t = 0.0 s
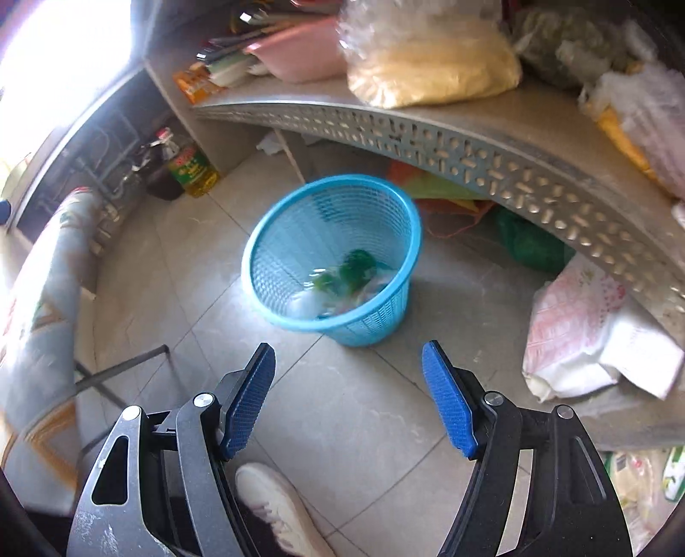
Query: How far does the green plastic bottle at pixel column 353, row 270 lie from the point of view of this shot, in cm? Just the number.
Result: 44.9
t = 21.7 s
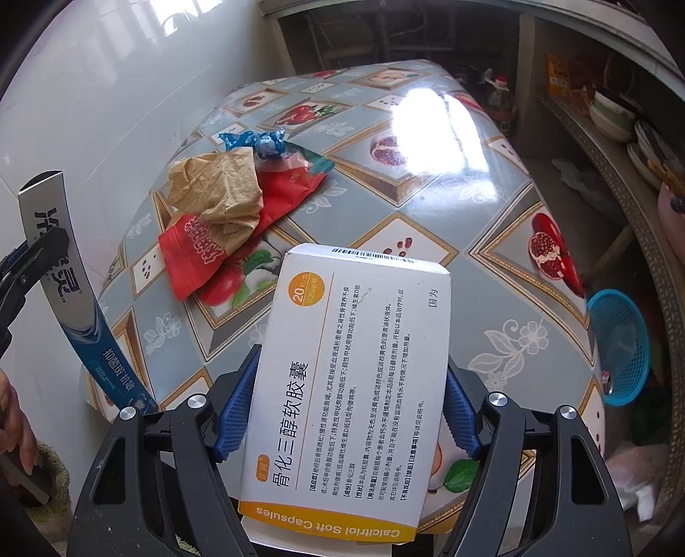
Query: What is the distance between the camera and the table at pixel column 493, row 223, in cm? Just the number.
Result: 19.0
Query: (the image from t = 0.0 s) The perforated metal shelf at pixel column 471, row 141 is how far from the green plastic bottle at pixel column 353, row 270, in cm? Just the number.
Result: 30.7
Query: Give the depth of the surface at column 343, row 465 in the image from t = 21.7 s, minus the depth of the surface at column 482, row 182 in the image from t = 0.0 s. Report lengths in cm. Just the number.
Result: -11.7
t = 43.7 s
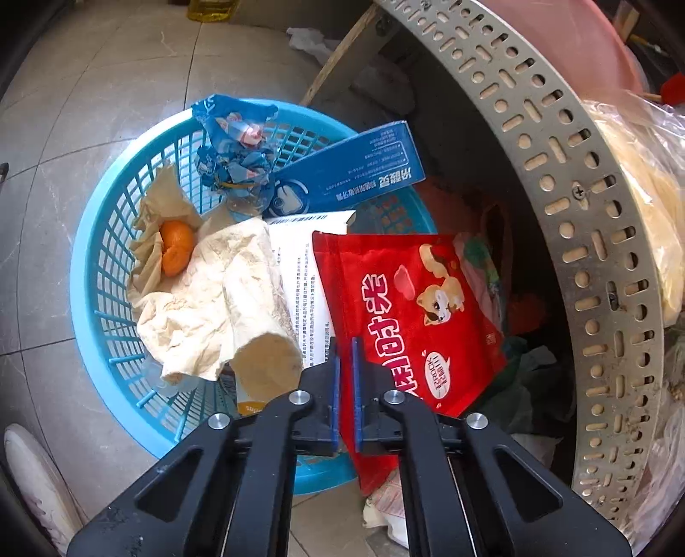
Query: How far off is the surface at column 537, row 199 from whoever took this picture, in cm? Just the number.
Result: 11.6
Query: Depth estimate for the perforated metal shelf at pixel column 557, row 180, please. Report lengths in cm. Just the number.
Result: 9.7
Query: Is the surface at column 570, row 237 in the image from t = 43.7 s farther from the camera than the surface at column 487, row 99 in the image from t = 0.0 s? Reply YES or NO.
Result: NO
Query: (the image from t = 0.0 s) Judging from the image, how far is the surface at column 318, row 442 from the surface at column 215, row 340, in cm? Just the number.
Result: 34.8
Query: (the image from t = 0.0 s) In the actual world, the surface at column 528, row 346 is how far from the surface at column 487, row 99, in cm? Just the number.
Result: 34.6
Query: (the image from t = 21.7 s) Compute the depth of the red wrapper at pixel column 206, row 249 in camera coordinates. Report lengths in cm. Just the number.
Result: 24.4
